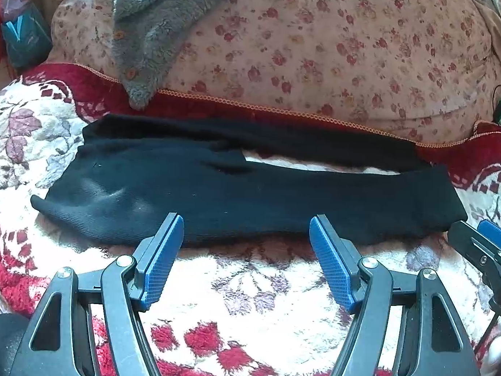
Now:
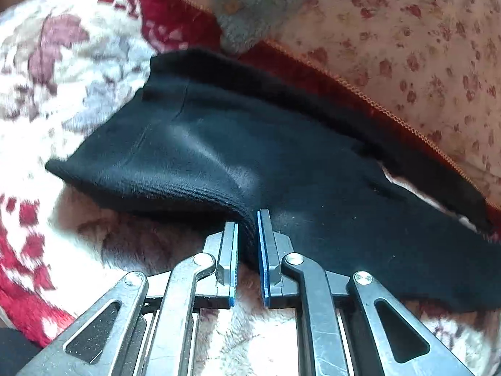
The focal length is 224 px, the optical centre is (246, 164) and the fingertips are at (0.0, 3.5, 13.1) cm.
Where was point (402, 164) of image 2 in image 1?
[276, 145]
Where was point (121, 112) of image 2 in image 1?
[67, 169]
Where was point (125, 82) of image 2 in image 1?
[70, 151]
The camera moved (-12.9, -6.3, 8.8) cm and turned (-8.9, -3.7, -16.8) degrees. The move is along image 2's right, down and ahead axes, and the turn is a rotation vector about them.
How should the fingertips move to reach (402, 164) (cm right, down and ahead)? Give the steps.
Same point in image 1: (276, 145)
Lens distortion: too large to triangulate
Estimated depth ≈ 23.0 cm
Right of the camera ≈ 19.4 cm
Down from the camera ≈ 0.0 cm
Offset = (right, down, depth) - fingertips = (19.4, 0.0, 23.0) - (0.0, 3.5, 13.1) = (19.4, -3.5, 9.9) cm
Between the fingers? no
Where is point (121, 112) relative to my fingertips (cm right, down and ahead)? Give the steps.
Same point in image 1: (67, 169)
Lens distortion: too large to triangulate
Estimated depth ≈ 19.3 cm
Right of the camera ≈ -12.3 cm
Down from the camera ≈ -5.1 cm
Offset = (right, down, depth) - fingertips = (-12.3, -5.1, 19.3) - (0.0, 3.5, 13.1) = (-12.3, -8.6, 6.2) cm
Between the fingers? no
